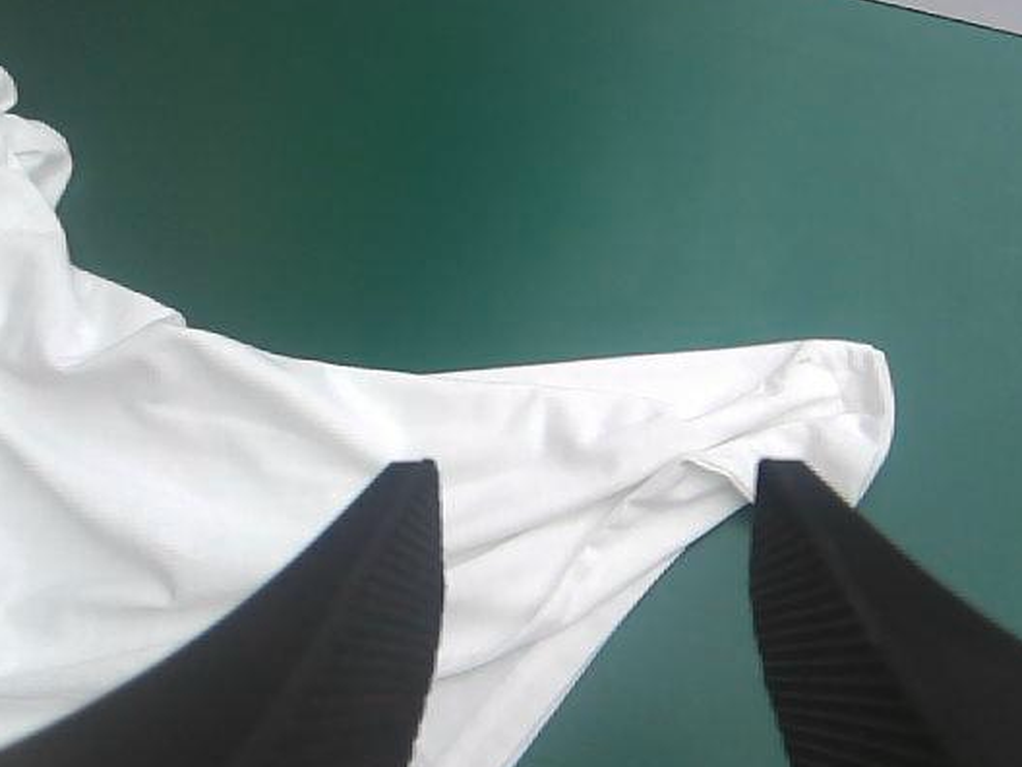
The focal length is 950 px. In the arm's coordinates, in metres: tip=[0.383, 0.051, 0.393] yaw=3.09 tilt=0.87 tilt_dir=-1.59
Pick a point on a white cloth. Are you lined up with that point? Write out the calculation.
White cloth: at (151, 461)
Where the gripper would land if it went straight down: (599, 722)
Error right in the picture ≈ -0.211 m
Error up in the picture ≈ 0.108 m
Picture right, in the arm's axes = (cos(yaw), sin(yaw)) = (cos(3.09), sin(3.09)) = (-0.999, 0.052)
Picture up, in the arm's axes = (-sin(yaw), cos(yaw)) = (-0.052, -0.999)
Move = error right × picture right + error up × picture up = -0.211 × (-0.999, 0.052) + 0.108 × (-0.052, -0.999) = (0.205, -0.119) m
Target = tip + move = (0.383, 0.051) + (0.205, -0.119) = (0.588, -0.068) m
Length of the move = √(0.205² + (-0.119)²) = 0.237 m
Lined up (within 0.02 m)? 0.237 ≥ 0.02, so no
